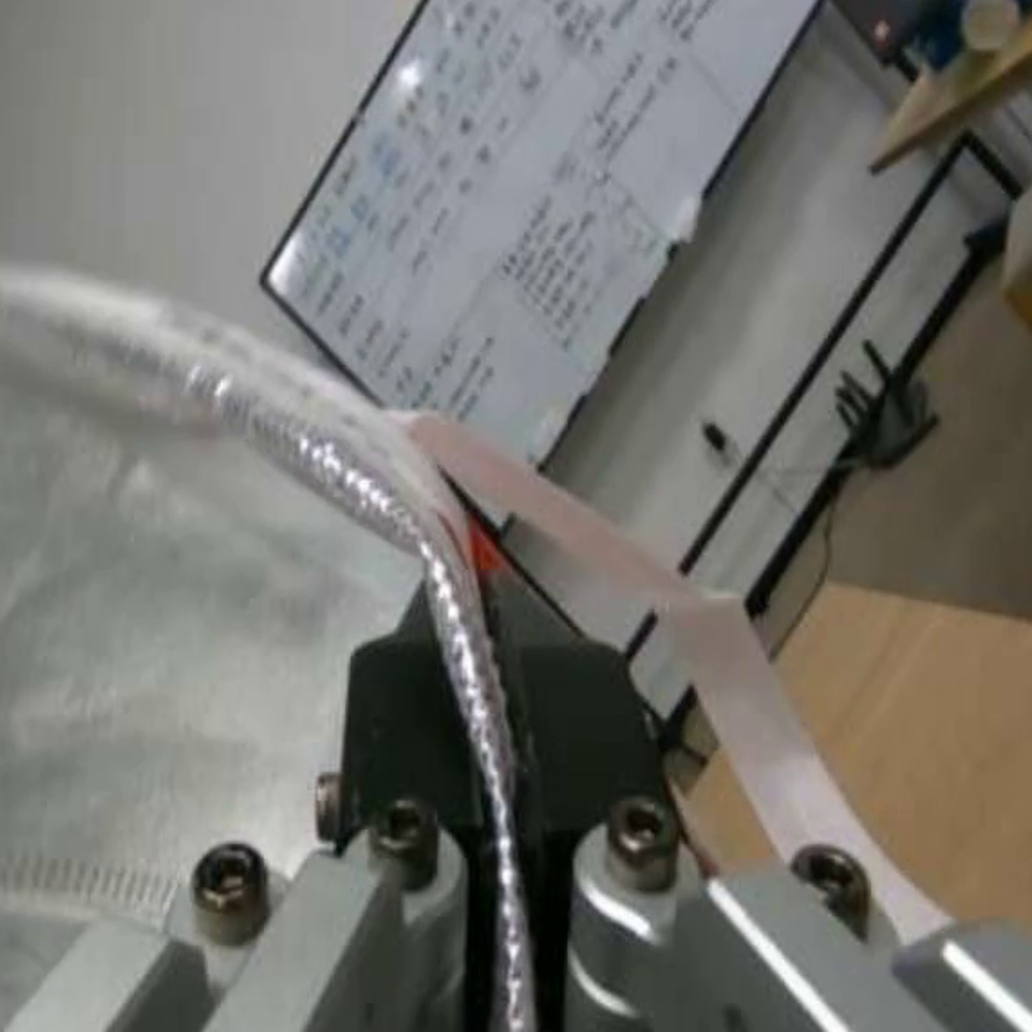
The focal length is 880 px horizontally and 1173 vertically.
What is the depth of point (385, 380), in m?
2.455
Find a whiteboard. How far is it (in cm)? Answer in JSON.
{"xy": [523, 165], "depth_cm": 242.2}
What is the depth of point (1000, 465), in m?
2.055
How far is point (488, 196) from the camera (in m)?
2.424
